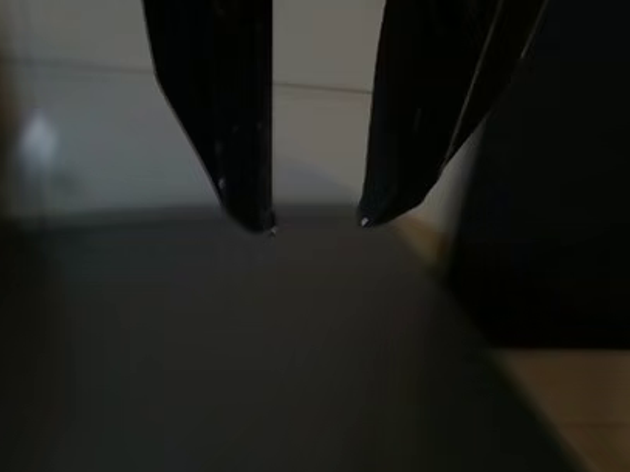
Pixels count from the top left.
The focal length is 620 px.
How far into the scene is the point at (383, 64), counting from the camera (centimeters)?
9.1 centimeters.
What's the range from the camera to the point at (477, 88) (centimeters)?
7.8 centimeters.
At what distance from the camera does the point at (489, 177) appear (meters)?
0.904 meters.
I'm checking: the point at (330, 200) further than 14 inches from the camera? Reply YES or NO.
YES.
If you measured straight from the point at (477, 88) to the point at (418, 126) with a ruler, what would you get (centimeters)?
0.9 centimeters.
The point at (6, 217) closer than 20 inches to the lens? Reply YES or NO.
NO.
